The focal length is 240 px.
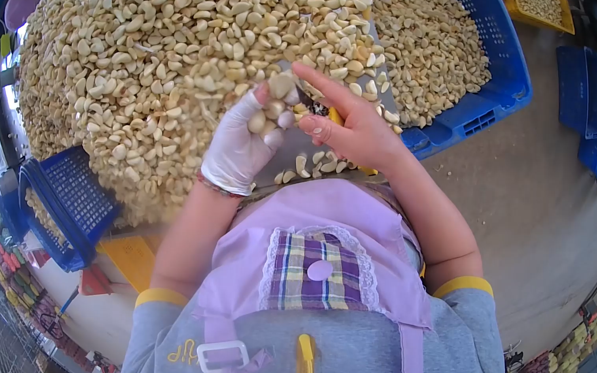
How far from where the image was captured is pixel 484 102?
1.333ft

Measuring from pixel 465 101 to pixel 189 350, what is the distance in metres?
0.68

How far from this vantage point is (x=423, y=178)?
0.26m

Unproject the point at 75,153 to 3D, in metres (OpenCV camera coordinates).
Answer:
(-0.459, -0.071, 0.339)

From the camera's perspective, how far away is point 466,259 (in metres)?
0.27

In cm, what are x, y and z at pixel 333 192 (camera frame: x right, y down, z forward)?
(4.1, 0.7, 28.1)

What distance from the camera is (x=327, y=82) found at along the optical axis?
0.740 ft

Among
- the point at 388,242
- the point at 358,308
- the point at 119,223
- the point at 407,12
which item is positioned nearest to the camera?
the point at 358,308

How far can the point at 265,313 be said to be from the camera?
17.8 cm

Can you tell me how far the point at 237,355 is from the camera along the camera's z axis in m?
0.15

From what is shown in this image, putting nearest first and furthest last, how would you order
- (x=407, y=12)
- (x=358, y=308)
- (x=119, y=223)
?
(x=358, y=308) < (x=407, y=12) < (x=119, y=223)

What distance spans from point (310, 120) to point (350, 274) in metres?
0.14

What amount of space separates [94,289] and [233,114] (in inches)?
119.98

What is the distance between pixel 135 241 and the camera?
3.526 ft

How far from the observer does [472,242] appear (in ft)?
0.89

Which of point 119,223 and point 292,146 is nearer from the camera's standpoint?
point 292,146

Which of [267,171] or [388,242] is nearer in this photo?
[388,242]

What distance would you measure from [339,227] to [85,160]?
0.49 m

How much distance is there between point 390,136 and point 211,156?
0.20 meters

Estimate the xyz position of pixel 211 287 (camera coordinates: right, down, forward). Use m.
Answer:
(-0.077, 0.090, 0.193)

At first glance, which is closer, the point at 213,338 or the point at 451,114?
the point at 213,338

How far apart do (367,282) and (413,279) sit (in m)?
0.06

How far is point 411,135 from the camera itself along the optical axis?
1.589 ft
